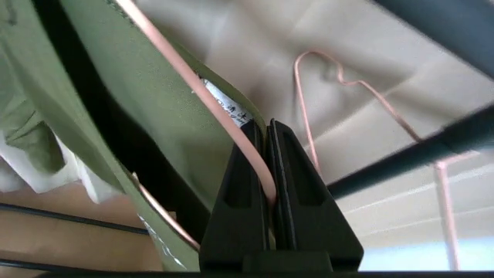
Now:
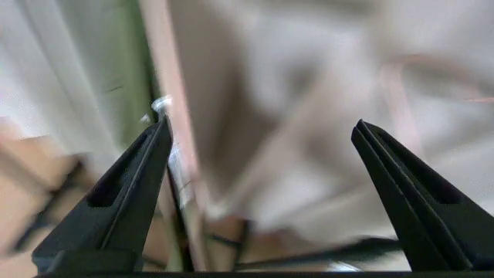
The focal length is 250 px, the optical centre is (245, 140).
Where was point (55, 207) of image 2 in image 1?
out of view
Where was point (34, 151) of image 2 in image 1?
out of view
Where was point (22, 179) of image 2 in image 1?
out of view
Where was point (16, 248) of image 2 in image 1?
out of view
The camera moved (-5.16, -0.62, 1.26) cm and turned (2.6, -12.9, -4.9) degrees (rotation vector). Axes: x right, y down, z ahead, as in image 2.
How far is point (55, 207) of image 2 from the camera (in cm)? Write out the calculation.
Match in image 1: out of view, so can't triangulate
Depth: about 88.6 cm
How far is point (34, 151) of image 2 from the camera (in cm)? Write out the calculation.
Match in image 1: out of view, so can't triangulate
Depth: about 93.2 cm
